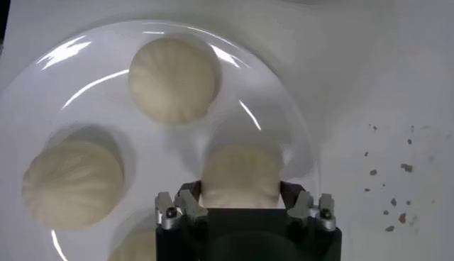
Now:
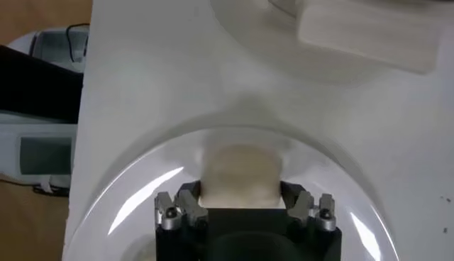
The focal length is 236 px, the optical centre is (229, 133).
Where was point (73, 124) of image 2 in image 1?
hidden
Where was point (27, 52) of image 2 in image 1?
out of view
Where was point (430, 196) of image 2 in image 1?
[360, 123]
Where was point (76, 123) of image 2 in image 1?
hidden
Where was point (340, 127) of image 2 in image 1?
[287, 47]
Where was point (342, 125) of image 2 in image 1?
[289, 46]
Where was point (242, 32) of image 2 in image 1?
out of view
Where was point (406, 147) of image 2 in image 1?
[347, 75]
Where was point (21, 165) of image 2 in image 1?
out of view
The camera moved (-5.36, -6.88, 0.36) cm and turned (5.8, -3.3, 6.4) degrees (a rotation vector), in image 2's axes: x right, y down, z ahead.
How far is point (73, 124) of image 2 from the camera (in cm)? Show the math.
Same point in image 1: hidden, so can't triangulate
Estimated depth ~ 76.9 cm
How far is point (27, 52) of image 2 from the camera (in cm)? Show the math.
Same point in image 1: out of view, so can't triangulate
Estimated depth ~ 83.2 cm
